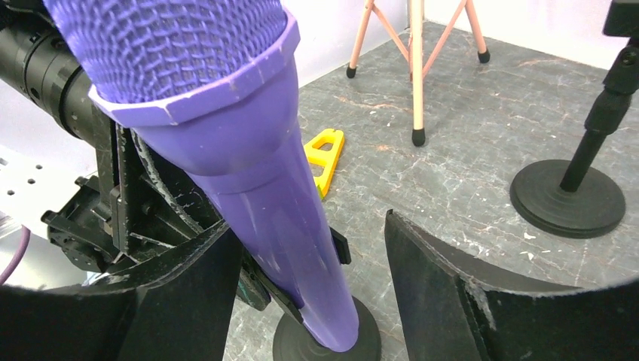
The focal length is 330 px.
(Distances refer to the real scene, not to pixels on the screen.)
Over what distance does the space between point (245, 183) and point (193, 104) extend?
30 mm

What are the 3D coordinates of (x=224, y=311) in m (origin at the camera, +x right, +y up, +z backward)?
(-0.033, -0.047, -0.116)

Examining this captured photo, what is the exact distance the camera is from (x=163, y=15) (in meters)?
0.061

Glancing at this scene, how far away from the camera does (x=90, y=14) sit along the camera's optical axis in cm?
5.9

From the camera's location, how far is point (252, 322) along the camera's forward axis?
0.365 meters

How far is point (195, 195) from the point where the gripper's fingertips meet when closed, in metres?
0.059

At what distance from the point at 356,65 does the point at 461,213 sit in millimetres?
376

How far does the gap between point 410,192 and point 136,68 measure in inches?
16.11

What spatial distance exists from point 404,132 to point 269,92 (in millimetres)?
474

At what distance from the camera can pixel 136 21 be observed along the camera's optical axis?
0.060 m

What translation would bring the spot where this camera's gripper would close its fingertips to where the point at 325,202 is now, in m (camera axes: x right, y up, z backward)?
(0.012, -0.013, -0.310)

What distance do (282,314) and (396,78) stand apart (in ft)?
1.578

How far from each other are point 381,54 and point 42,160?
700mm

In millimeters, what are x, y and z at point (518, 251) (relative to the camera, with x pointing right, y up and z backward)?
(219, -76, -353)

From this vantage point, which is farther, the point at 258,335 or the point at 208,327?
the point at 258,335

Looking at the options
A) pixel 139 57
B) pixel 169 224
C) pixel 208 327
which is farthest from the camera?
pixel 169 224

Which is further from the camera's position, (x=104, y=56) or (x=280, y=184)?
(x=280, y=184)

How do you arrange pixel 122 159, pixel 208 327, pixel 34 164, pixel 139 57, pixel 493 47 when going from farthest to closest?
pixel 493 47 → pixel 34 164 → pixel 122 159 → pixel 208 327 → pixel 139 57

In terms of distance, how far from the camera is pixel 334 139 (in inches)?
20.74

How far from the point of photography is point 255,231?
11.2cm

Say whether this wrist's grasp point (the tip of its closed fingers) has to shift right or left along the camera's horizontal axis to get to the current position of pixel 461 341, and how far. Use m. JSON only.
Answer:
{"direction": "right", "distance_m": 0.033}

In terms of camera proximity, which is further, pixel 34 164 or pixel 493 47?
pixel 493 47

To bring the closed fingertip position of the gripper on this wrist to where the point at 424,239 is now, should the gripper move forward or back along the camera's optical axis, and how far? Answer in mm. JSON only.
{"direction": "back", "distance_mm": 43}

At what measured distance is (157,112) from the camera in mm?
68

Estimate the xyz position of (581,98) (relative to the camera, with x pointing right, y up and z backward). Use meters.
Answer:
(0.398, 0.125, -0.488)

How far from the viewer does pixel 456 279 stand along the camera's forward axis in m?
0.075

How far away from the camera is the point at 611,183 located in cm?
36.6
